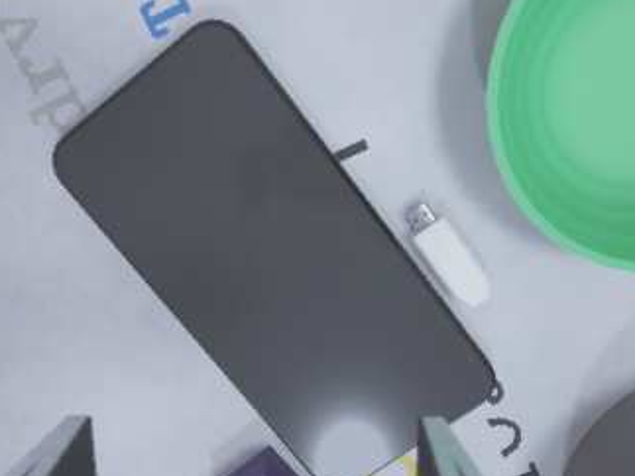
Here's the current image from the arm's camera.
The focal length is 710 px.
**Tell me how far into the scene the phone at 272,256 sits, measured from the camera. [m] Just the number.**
0.229

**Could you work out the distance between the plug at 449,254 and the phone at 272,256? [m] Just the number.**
0.057

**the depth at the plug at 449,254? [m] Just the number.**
0.227

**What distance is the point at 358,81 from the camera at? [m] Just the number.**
0.223

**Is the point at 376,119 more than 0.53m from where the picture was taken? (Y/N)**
N.

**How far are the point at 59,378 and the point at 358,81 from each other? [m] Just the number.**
0.147

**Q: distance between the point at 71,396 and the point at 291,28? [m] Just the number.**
0.149

